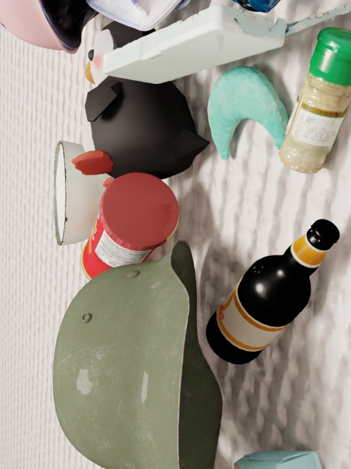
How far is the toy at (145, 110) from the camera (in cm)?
67.0
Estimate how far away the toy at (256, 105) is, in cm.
57.2
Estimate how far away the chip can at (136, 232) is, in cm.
73.0
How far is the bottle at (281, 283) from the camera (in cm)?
53.7
